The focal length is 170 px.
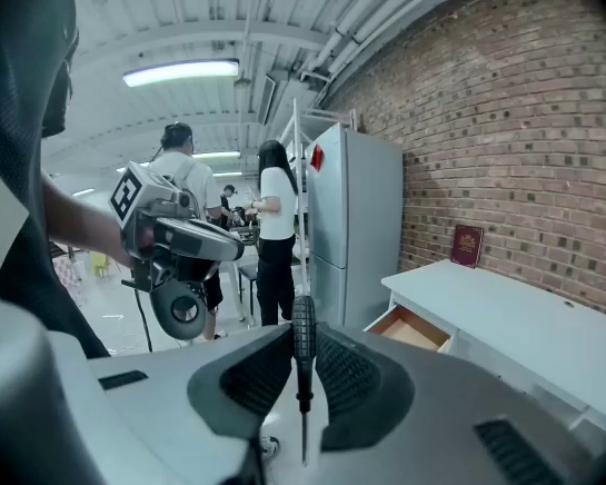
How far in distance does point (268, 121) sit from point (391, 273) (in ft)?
9.878

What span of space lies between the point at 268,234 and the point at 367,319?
1.000m

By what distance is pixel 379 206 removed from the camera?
1.014 m

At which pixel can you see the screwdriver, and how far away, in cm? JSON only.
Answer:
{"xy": [303, 346], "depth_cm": 10.6}

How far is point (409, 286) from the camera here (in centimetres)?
62.5

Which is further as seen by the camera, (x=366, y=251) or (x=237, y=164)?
(x=237, y=164)

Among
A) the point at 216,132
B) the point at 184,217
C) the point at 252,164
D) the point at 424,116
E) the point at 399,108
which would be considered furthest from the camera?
the point at 252,164

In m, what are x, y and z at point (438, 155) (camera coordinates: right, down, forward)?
(0.854, -0.550, 0.813)

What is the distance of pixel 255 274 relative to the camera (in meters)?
1.573

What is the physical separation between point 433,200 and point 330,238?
732 mm

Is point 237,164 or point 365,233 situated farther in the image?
point 237,164

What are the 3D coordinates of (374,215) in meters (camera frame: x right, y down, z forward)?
(0.451, -0.172, 1.009)

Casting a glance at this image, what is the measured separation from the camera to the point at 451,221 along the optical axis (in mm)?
817

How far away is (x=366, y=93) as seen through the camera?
123.1 centimetres

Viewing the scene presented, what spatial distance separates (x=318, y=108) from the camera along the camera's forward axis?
203.2cm

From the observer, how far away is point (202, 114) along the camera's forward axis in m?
2.274

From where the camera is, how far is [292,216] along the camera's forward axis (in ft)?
3.990

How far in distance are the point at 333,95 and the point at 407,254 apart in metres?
2.099
